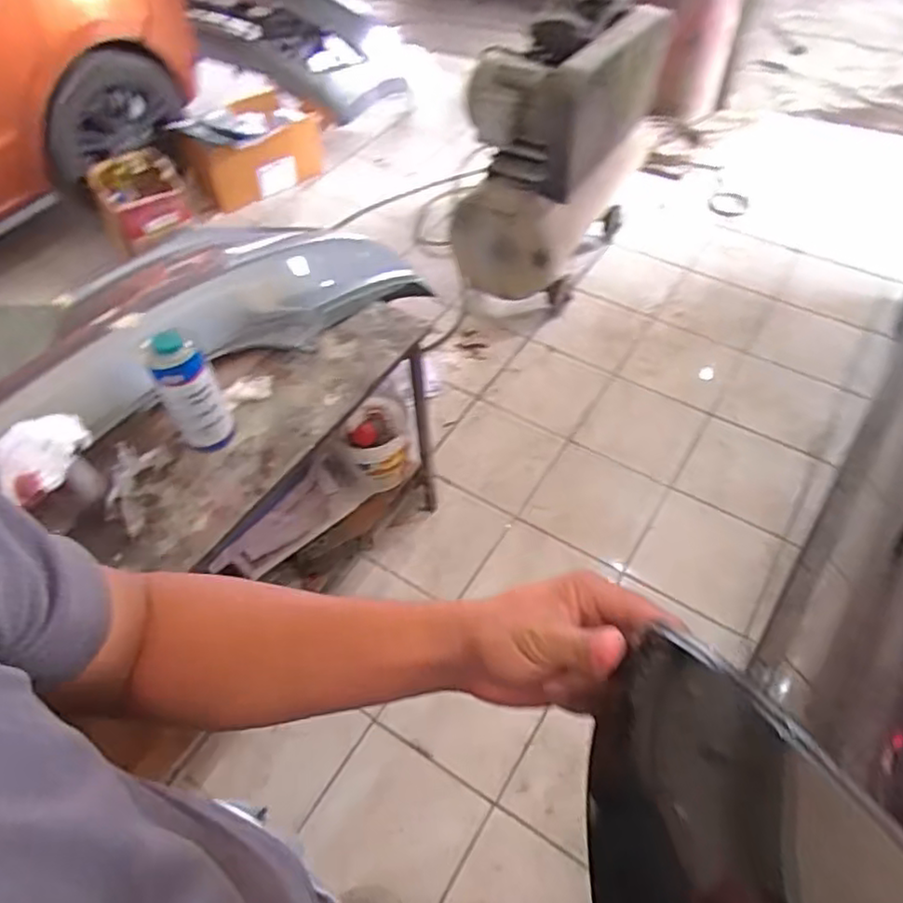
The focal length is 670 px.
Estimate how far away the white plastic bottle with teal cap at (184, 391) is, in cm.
108.7
